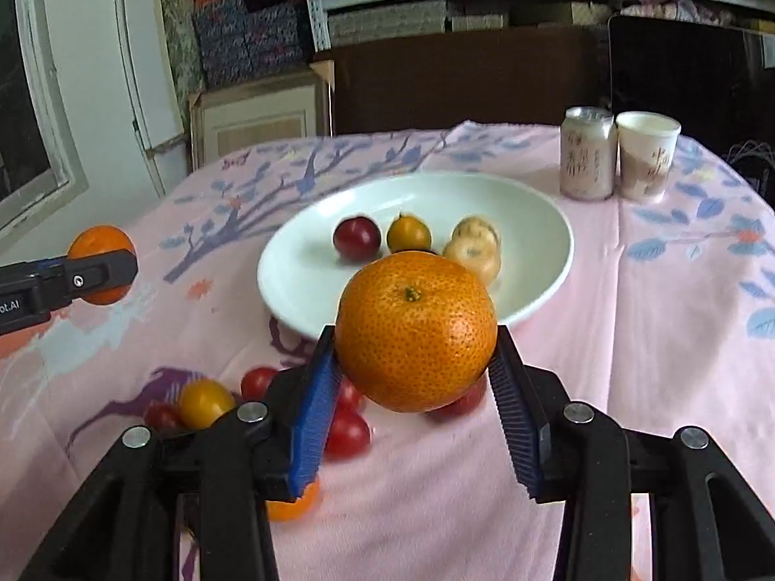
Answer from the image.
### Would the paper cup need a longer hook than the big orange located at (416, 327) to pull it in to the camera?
yes

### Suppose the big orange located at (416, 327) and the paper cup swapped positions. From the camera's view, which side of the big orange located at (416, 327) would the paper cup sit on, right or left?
left

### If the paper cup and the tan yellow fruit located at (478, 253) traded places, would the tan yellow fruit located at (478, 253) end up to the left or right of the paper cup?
right

